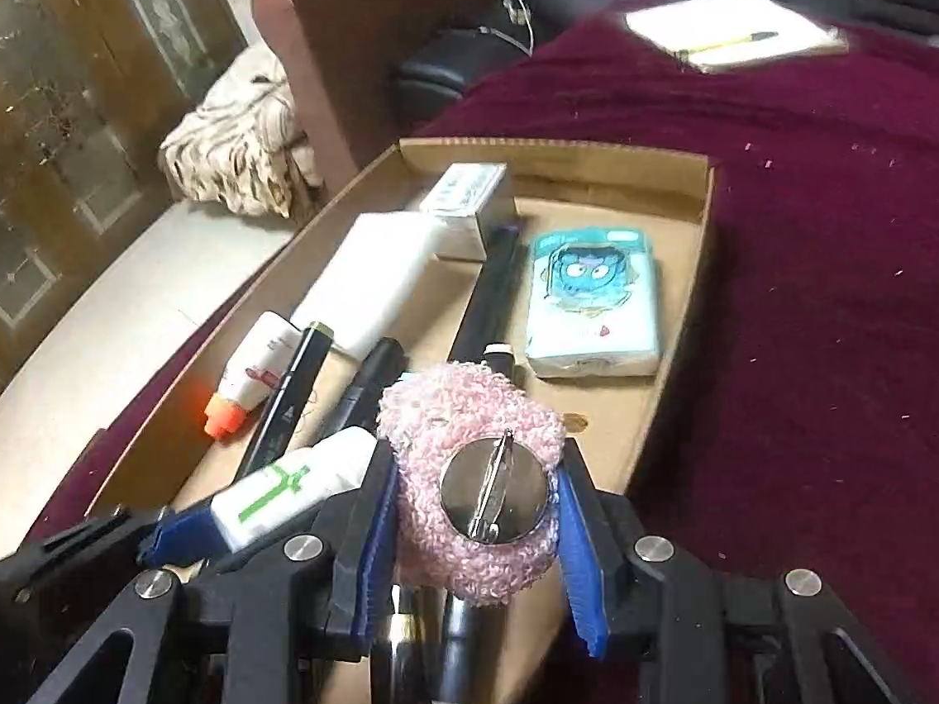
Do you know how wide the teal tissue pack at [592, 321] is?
0.054 m.
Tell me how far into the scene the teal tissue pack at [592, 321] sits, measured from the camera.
0.200 m.
